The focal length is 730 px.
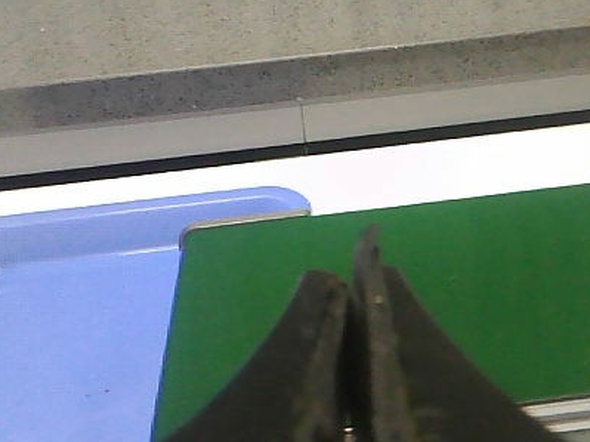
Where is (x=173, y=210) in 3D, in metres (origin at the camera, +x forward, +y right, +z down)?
(0.524, -0.085, -0.008)

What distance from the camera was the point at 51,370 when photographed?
462mm

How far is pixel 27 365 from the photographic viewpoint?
18.42 inches

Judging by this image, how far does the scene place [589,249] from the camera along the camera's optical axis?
1.278 feet

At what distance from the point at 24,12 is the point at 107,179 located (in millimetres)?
194

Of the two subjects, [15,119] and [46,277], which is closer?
[46,277]

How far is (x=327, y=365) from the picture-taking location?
0.275 ft

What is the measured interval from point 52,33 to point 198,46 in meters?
0.14

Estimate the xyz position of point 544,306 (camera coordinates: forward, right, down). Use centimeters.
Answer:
(36.3, 12.5, 4.3)

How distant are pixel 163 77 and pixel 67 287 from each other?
16.9 cm

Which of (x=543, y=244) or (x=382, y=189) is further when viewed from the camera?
(x=382, y=189)

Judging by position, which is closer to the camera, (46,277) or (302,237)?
(302,237)

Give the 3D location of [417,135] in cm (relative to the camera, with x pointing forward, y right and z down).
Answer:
(61.0, 10.4, -7.3)

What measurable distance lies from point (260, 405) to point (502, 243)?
0.35m

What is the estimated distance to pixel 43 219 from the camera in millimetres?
530

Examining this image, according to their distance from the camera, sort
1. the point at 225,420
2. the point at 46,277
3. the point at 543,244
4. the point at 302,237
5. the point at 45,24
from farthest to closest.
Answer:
the point at 45,24 > the point at 46,277 > the point at 302,237 > the point at 543,244 > the point at 225,420

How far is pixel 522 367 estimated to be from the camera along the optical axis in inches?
13.29

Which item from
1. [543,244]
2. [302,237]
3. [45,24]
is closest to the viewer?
[543,244]

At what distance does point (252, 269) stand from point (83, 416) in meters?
0.13

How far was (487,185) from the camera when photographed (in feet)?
1.81

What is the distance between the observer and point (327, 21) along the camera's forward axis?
1.969 feet

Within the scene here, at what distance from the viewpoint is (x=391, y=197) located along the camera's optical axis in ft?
1.82

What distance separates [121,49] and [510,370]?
41.0 centimetres
